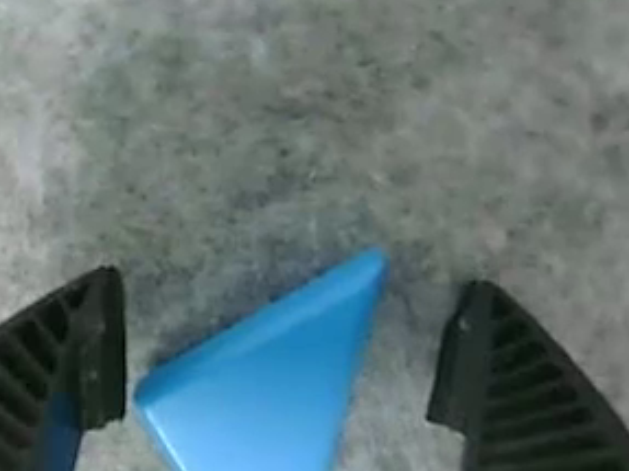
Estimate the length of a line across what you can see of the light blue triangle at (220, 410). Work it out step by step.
Actual size ≈ 2.4 cm
Edge pixels: (137, 387), (335, 442)
Apparent size = sqrt((335 - 137)^2 + (442 - 387)^2) = 205 px
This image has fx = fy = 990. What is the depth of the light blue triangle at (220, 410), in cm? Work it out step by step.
Distance = focal length * actual size / apparent size = 990 * 2.4 / 205 = 11.6 cm
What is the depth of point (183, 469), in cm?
11.6
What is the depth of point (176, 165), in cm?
12.0
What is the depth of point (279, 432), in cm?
11.5
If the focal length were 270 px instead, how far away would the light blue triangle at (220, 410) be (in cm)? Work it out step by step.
Distance = focal length * actual size / apparent size = 270 * 2.4 / 205 = 3.2 cm
